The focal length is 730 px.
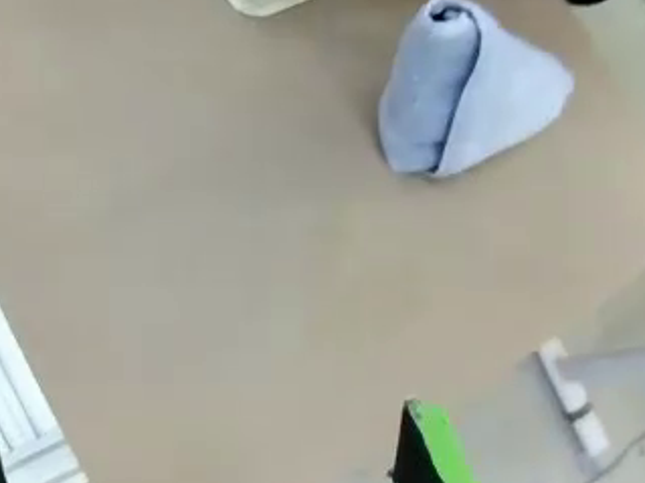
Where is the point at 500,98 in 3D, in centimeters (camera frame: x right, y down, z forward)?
(14.0, -10.9, 55.0)

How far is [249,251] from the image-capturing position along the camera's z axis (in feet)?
1.870

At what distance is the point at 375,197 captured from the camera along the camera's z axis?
0.602 metres

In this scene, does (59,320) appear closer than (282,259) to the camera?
Yes

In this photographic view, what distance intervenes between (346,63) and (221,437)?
32.7cm

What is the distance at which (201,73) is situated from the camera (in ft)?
1.940

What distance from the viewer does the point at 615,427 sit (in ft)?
5.277

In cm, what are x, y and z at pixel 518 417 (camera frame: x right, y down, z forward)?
(44.1, 38.7, 156.3)

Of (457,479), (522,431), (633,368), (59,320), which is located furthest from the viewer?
(522,431)

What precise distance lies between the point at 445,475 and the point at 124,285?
0.462m

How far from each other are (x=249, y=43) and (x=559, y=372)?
1.231 meters

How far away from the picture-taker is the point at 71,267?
1.762ft

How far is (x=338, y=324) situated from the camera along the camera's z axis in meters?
0.573

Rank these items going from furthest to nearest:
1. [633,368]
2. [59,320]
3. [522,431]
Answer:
1. [522,431]
2. [633,368]
3. [59,320]

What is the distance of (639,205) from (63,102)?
20.82 inches

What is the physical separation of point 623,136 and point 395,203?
0.828ft

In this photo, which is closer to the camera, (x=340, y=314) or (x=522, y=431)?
(x=340, y=314)

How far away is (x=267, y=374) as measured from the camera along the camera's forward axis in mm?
554

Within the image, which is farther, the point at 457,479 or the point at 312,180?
the point at 312,180

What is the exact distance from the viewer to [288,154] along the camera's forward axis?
0.593 meters

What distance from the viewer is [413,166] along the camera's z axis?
1.953 ft

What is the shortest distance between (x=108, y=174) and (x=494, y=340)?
13.48 inches

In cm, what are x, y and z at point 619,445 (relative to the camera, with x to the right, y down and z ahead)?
(71.3, 48.0, 160.1)
